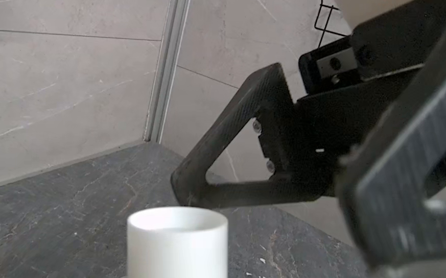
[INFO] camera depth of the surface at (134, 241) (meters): 0.07
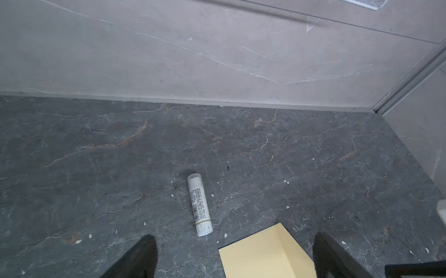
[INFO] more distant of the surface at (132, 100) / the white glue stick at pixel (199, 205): surface at (132, 100)
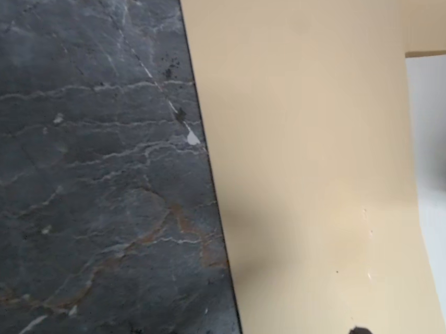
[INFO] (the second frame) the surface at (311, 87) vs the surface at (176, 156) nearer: surface at (176, 156)
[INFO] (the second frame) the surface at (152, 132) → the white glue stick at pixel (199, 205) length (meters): 0.19
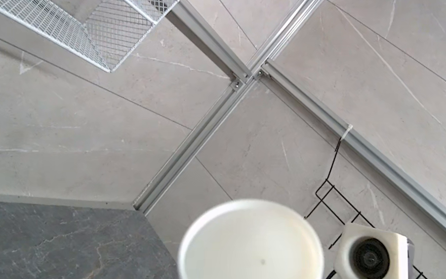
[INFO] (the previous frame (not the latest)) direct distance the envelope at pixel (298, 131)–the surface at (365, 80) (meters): 0.04
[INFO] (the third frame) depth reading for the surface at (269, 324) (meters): 0.12
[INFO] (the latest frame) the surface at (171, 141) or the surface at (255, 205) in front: surface at (255, 205)
